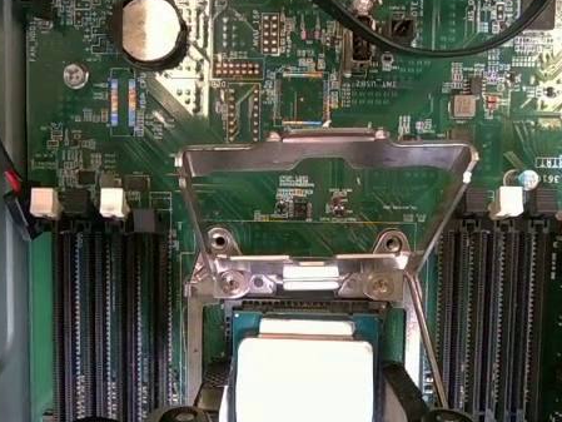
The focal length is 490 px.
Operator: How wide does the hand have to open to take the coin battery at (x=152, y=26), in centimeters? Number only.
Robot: 2
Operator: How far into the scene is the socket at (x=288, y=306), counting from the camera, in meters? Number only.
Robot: 0.16
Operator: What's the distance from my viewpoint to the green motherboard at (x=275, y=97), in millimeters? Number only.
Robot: 157
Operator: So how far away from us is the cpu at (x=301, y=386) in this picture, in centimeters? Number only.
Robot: 15
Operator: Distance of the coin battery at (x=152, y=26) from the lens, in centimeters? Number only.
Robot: 15
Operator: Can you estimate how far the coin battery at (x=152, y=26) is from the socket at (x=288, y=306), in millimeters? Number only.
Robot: 97
